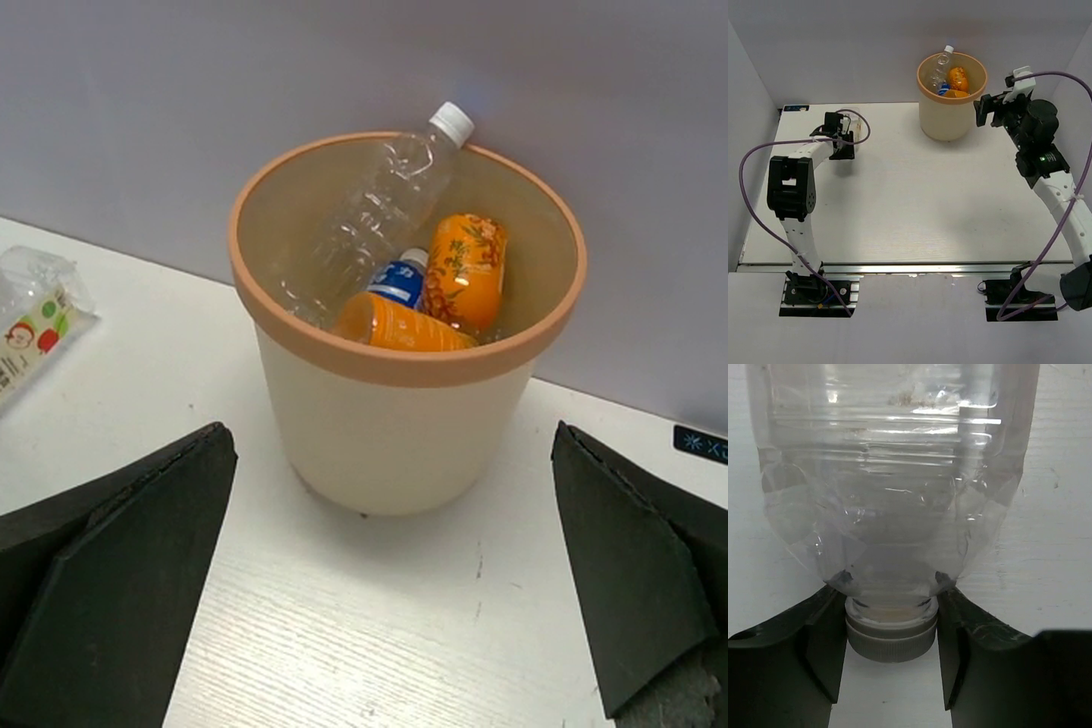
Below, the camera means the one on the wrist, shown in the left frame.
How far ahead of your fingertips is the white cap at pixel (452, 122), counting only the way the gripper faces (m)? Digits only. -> 0.344
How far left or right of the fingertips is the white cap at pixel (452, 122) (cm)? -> right: 3.0
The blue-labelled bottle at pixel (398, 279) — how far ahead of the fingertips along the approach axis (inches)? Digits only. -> 11.3
